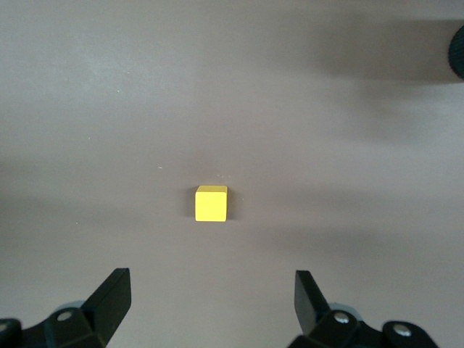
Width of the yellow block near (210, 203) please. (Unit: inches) approx. 2.0 in
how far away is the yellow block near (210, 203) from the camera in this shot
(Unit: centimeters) approx. 44.8 cm
